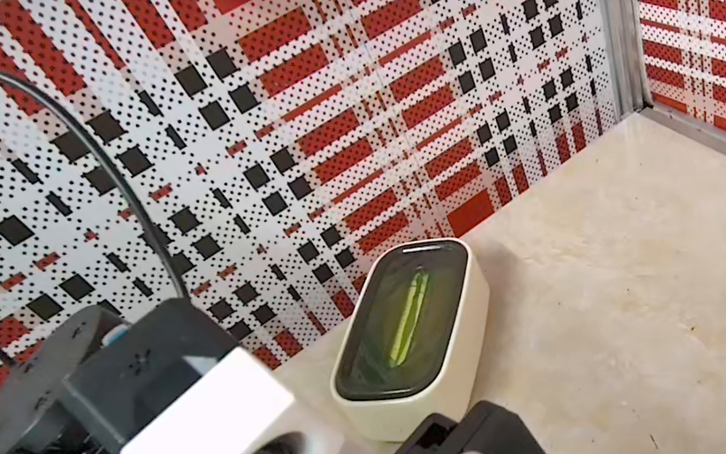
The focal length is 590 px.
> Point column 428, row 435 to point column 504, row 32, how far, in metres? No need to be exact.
About 0.63 metres, straight-line.
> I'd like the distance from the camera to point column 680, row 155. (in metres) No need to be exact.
It's roughly 0.69 metres from the lens.
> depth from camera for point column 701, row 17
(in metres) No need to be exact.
Point column 701, row 17 sits about 0.66 metres away.
